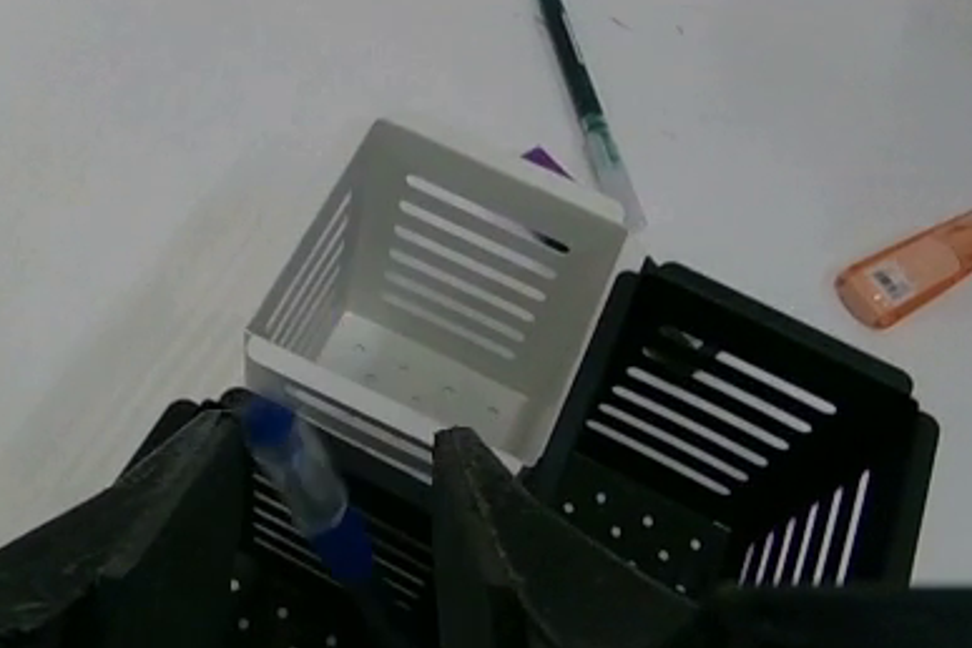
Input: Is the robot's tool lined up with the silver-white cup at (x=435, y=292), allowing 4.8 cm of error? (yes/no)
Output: No
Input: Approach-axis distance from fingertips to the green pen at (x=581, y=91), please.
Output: 26.2 cm
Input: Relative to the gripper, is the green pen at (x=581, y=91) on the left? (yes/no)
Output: No
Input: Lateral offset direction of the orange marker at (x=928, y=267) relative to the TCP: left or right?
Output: Right
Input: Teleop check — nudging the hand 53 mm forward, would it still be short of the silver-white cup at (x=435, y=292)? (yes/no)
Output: Yes
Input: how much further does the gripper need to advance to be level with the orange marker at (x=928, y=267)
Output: 18.3 cm
